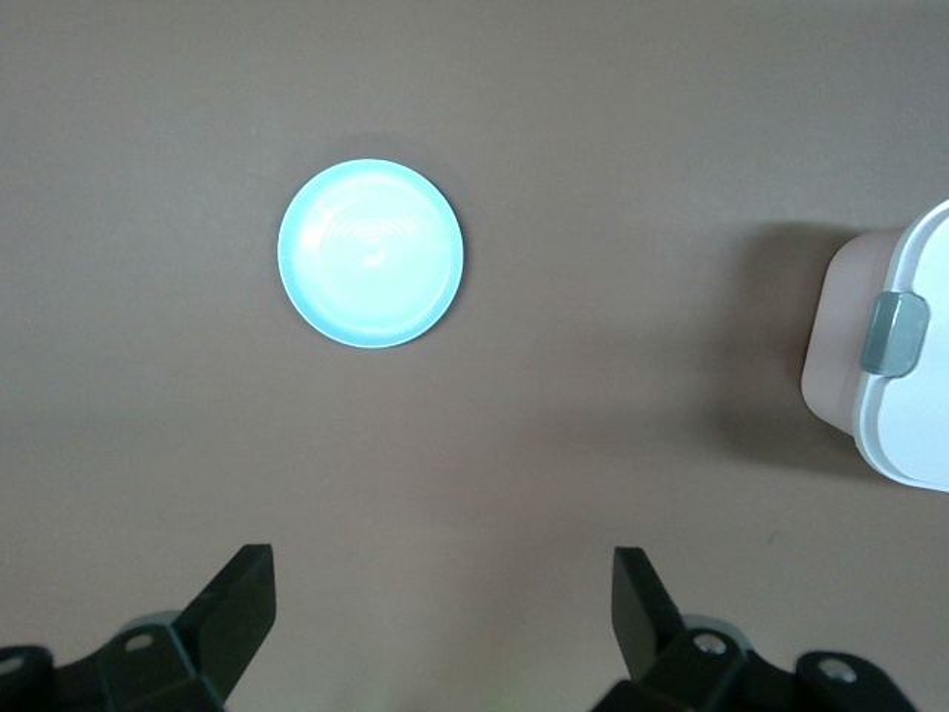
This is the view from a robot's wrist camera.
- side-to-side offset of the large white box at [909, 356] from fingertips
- With respect to the gripper tips, the lateral displacement of the large white box at [909, 356] is 344 mm to the right.
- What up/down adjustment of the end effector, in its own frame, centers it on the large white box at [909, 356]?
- The up/down offset of the large white box at [909, 356] from the tool axis, in the gripper's own frame, is 42 mm up.
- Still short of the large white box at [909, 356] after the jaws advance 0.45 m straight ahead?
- no
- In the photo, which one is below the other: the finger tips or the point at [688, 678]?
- The point at [688, 678] appears below the finger tips in the photo.
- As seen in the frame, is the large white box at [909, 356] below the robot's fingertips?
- No.
